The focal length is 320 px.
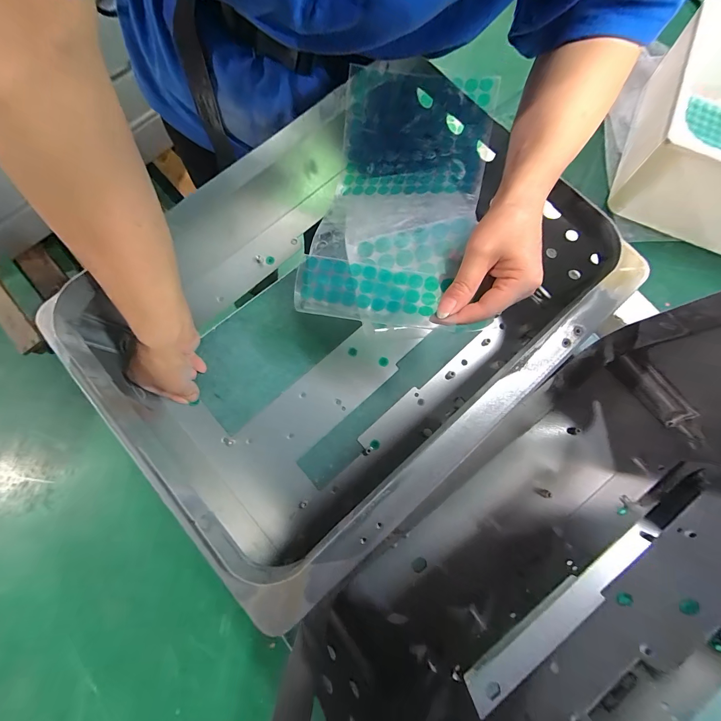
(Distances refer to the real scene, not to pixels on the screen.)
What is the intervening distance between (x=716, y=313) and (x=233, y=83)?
1.597 ft

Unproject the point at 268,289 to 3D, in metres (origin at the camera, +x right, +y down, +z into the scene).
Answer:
(-0.118, -0.092, 0.407)

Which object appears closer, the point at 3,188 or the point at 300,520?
the point at 300,520

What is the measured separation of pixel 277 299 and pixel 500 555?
393 millimetres

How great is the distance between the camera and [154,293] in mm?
262

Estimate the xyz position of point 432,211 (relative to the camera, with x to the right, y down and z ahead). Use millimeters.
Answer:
(63, -131, 278)

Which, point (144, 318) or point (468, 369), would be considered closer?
point (144, 318)

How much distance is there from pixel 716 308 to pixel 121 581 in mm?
1470

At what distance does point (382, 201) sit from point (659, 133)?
1.141 feet

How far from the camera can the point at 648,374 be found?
38.3cm

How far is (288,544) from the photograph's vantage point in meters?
0.347

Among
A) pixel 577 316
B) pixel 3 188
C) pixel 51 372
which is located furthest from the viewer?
pixel 51 372

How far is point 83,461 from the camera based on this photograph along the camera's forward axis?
1070 mm

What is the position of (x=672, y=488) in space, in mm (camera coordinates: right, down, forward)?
(324, 132, 329)

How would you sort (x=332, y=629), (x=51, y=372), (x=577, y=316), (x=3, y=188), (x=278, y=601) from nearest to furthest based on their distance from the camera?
(x=278, y=601) < (x=577, y=316) < (x=332, y=629) < (x=3, y=188) < (x=51, y=372)

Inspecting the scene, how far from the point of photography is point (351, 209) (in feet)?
1.026

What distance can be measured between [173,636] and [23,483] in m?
0.724

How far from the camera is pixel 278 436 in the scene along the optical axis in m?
0.371

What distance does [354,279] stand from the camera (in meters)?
0.267

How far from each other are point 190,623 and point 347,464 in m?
1.052

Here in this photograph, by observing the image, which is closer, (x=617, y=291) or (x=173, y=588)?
(x=617, y=291)

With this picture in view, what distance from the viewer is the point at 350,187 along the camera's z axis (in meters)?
0.320

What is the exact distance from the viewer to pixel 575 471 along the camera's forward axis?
366 mm
